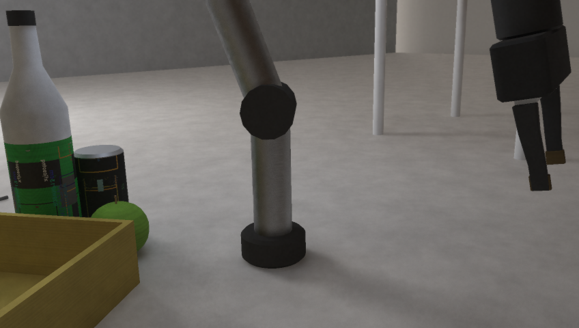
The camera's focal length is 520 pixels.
Q1. Which is closer: point x=91, y=171, point x=235, y=29?
(a) point x=235, y=29
(b) point x=91, y=171
A1. (a) point x=235, y=29

Q2. How much further from the camera does point x=566, y=93 appear to be than point x=481, y=115?
(a) 9.8 centimetres
(b) 21.1 centimetres
(c) 45.3 centimetres
A2. (c) 45.3 centimetres

Q3. What's the 3D distance the bottle @ x=37, y=130 to point x=566, y=93?
(a) 203.3 centimetres
(b) 713.8 centimetres
(c) 108.5 centimetres
(d) 380.9 centimetres
A3. (a) 203.3 centimetres

Q4. What's the camera's distance to the bottle @ x=37, y=130?
(a) 162.6 centimetres
(b) 37.2 centimetres
(c) 60.8 centimetres
(d) 99.4 centimetres
A4. (c) 60.8 centimetres

Q5. What depth does the camera see point x=558, y=72 at?
(a) 86.5 centimetres
(b) 35.6 centimetres
(c) 22.8 centimetres
(d) 55.5 centimetres
A5. (d) 55.5 centimetres

Q6. Need depth of point x=145, y=324 from the camera.
(a) 102.9 centimetres
(b) 50.7 centimetres
(c) 424.0 centimetres
(d) 208.9 centimetres
A6. (b) 50.7 centimetres

Q7. What is the depth value of point x=250, y=80?
(a) 542.7 centimetres
(b) 257.1 centimetres
(c) 57.7 centimetres
(d) 121.8 centimetres
A7. (c) 57.7 centimetres

Q8. How far from point x=235, y=29 is point x=250, y=80?
(a) 1.6 centimetres
(b) 3.0 centimetres
(c) 5.6 centimetres
A8. (c) 5.6 centimetres

